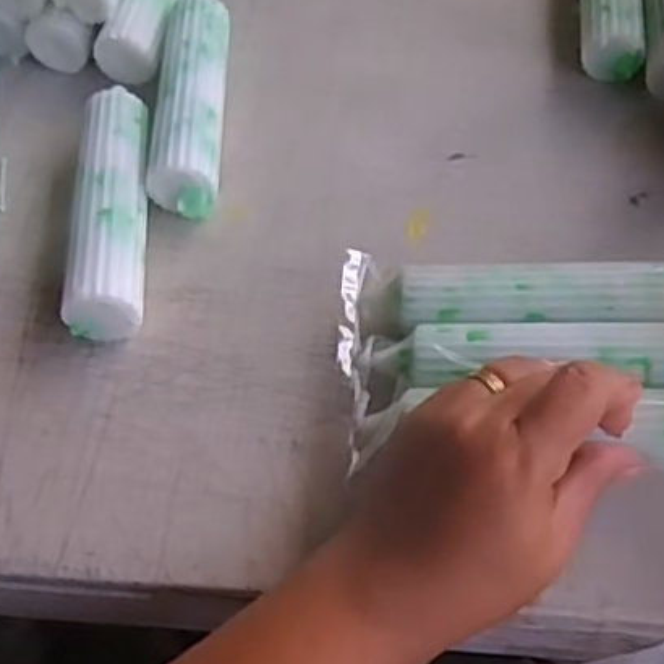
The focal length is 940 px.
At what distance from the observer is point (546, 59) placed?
52.1 cm

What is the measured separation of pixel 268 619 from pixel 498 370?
0.119 m

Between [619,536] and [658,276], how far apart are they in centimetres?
11.5

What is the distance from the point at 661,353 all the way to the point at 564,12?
256 millimetres

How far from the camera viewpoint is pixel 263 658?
312 millimetres

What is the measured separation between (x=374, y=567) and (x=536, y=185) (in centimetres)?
23.5

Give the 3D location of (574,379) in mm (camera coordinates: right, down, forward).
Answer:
(81, 16, 306)

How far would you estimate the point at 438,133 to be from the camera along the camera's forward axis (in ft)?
1.632

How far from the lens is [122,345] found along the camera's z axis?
1.443 feet

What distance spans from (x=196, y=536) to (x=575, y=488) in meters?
0.154

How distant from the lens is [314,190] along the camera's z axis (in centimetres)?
47.7

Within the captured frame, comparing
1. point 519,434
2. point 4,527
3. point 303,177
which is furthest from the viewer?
point 303,177

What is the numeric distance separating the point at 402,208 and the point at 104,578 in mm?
221

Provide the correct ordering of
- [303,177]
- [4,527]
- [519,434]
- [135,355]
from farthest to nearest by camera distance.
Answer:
[303,177] > [135,355] > [4,527] > [519,434]

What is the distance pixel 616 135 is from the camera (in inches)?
18.93

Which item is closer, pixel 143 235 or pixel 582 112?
pixel 143 235

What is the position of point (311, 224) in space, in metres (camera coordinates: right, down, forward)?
(-0.009, -0.053, 0.464)

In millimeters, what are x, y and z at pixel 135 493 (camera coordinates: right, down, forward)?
(-82, 68, 400)

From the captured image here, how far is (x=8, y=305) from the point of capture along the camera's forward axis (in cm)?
46.3

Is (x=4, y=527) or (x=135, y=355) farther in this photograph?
(x=135, y=355)

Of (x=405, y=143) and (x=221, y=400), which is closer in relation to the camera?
(x=221, y=400)

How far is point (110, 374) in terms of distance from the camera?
0.433 m

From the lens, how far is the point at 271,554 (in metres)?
0.378
